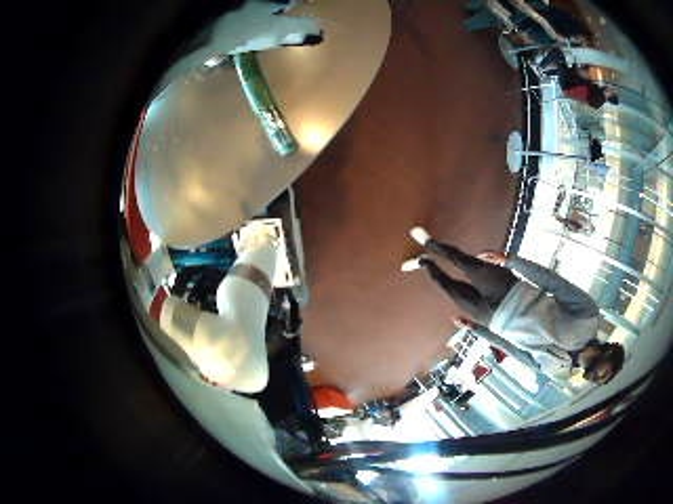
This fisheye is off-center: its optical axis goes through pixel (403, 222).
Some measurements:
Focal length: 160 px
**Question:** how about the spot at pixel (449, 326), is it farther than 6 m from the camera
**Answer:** Nope.

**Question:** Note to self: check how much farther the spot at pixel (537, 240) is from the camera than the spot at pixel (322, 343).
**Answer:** About 0.84 m.

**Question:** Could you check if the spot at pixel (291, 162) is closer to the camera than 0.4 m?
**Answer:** Yep.

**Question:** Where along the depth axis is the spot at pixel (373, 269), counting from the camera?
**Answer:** About 1.32 m.

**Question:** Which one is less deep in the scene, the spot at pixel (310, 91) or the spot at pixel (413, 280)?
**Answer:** The spot at pixel (310, 91).

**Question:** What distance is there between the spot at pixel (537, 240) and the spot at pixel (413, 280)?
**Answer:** About 2.20 m.

